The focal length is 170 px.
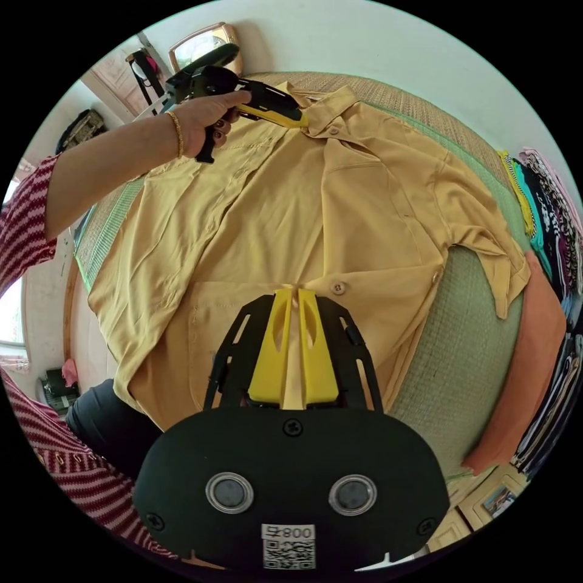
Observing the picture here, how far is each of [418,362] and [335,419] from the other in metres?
0.243

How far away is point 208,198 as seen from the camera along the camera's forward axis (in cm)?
28.2

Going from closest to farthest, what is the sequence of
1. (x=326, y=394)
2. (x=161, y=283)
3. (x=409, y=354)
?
(x=326, y=394), (x=409, y=354), (x=161, y=283)

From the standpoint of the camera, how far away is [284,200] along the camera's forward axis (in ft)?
0.830

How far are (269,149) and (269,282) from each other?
281mm

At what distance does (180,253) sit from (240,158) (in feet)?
0.764

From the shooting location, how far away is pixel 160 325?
0.232m

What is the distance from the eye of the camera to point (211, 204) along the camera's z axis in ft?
0.913

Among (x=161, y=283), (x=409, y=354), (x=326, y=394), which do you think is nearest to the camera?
(x=326, y=394)

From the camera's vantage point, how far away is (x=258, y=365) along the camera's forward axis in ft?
0.228

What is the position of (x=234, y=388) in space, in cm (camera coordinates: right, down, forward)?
(-2.4, 3.8, 6.0)

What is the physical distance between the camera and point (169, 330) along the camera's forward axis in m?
0.242

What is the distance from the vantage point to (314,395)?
6.0 centimetres

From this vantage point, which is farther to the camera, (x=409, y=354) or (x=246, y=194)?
(x=246, y=194)

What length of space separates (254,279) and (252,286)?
0.039ft

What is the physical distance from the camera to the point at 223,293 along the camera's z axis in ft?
0.795

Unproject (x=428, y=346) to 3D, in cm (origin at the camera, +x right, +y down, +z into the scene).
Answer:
(20.5, 7.9, 20.5)

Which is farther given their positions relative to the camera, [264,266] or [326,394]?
[264,266]

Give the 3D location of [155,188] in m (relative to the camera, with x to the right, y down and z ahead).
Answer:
(-0.374, -0.286, 0.316)

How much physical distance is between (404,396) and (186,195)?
555 mm

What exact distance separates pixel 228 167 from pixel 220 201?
0.312ft

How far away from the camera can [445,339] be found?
0.666 feet
